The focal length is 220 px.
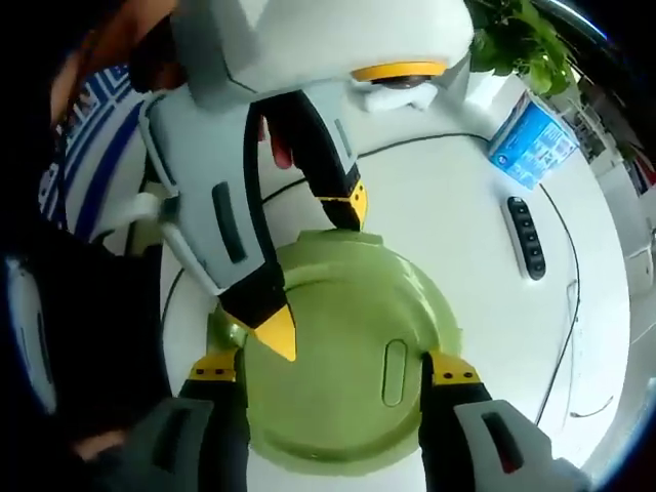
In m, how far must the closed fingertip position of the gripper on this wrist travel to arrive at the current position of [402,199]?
0.164

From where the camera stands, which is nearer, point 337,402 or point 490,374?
point 337,402

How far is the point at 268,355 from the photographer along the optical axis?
0.105m

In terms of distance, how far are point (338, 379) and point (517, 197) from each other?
1.031ft

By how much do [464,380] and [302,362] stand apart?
8.2 cm

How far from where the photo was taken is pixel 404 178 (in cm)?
23.9

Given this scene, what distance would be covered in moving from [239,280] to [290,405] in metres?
0.081

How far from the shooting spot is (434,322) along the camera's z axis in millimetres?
107

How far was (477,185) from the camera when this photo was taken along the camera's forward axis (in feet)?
0.796

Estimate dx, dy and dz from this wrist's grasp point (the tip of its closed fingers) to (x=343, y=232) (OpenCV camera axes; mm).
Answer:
(-8, -67, 2)

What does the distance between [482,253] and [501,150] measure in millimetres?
170

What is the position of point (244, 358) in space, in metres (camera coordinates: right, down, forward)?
(-0.050, 0.056, 0.097)

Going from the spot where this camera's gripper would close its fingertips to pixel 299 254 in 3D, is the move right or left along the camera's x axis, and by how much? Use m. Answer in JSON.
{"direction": "left", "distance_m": 0.033}

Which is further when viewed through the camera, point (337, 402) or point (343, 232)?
point (343, 232)

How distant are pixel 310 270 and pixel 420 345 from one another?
7.5 centimetres

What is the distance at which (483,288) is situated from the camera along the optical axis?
0.655 ft

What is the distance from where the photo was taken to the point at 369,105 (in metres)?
0.263

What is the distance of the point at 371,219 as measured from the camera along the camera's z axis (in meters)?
0.221

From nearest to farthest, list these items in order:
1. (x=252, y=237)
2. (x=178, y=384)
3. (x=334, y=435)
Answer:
(x=252, y=237), (x=334, y=435), (x=178, y=384)

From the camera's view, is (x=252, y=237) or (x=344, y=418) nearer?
(x=252, y=237)

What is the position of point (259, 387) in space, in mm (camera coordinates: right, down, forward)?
(-44, 76, 99)

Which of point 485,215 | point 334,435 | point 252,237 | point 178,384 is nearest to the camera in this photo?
point 252,237

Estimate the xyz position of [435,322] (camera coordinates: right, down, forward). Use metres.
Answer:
(0.053, 0.039, 0.107)

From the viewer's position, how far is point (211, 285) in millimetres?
61

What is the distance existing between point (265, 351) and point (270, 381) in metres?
0.018

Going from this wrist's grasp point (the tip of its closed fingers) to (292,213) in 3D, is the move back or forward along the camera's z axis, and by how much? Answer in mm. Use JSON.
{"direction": "forward", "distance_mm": 95}

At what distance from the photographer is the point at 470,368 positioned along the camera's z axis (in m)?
0.075
